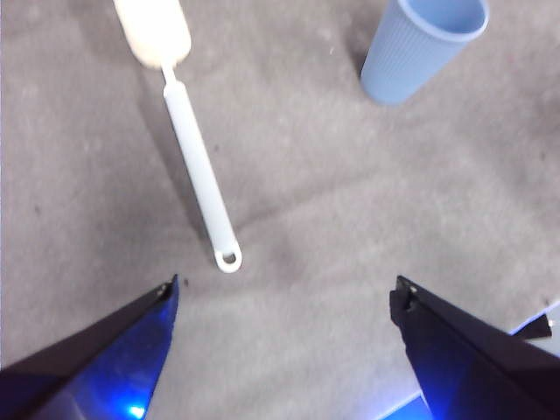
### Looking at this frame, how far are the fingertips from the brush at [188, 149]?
About 220 millimetres.

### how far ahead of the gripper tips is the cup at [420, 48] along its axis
About 243 millimetres.

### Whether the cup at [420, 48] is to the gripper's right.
Yes.

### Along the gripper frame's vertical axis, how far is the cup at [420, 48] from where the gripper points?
Up 82 millimetres.

